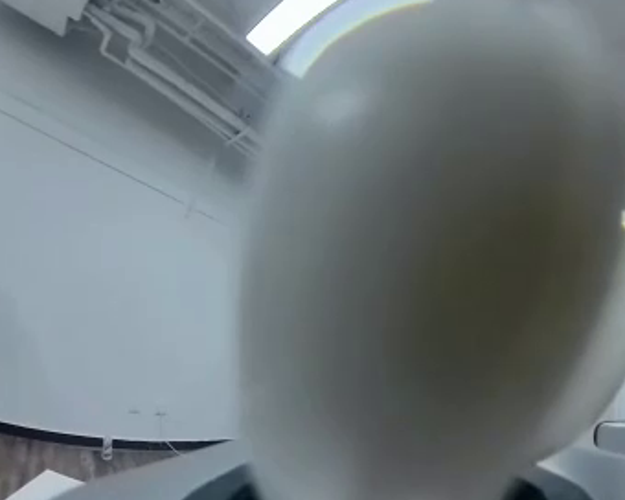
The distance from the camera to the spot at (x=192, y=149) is 270.5 centimeters.
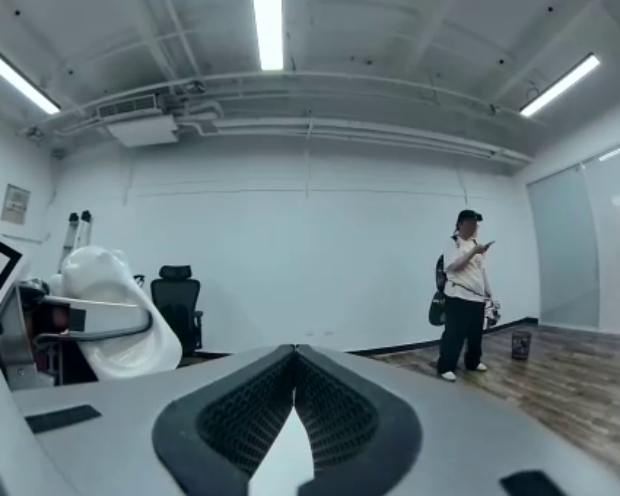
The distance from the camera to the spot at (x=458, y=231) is 199.3 centimeters.
